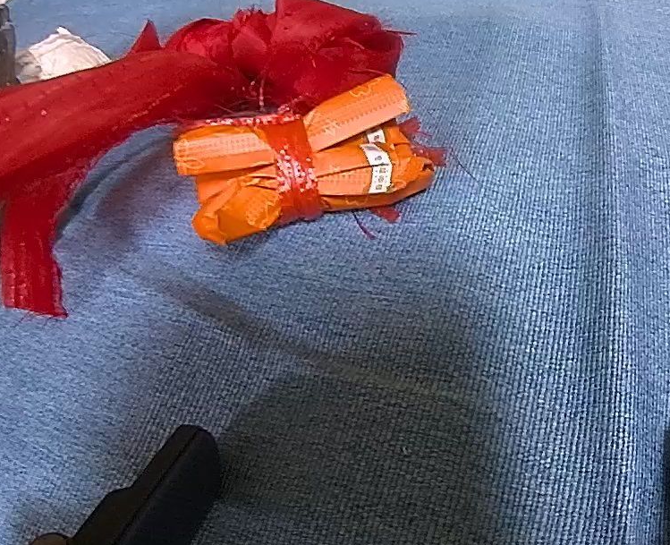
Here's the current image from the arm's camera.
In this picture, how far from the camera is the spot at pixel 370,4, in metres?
About 0.269 meters

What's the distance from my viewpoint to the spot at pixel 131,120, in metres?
About 0.123 meters

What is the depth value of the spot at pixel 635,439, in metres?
About 0.097 meters

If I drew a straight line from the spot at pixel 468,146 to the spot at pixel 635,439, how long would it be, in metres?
About 0.106 meters

